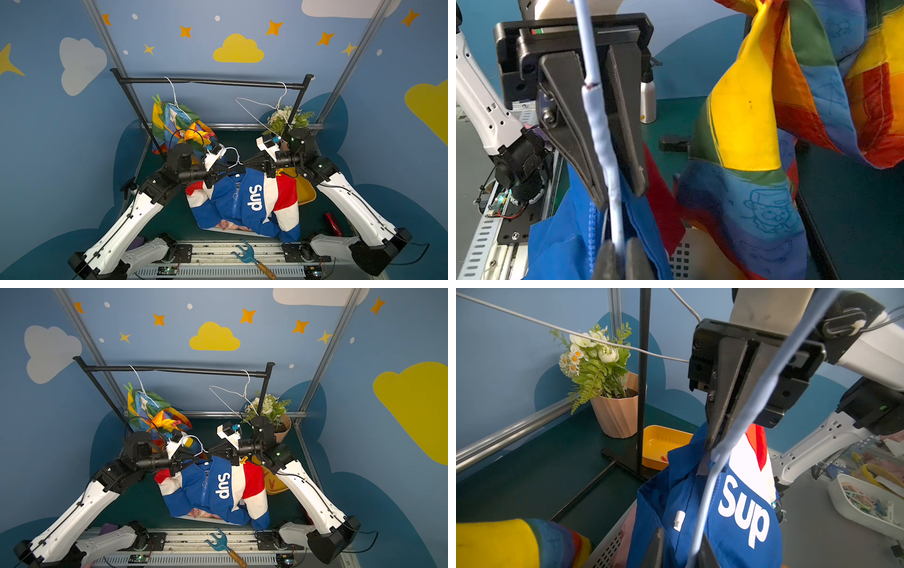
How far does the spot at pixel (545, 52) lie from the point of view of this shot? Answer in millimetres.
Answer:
141 millimetres
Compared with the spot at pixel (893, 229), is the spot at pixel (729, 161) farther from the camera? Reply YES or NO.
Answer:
NO
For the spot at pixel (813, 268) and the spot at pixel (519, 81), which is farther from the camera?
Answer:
The spot at pixel (813, 268)
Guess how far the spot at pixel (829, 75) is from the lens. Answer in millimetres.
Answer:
218 millimetres
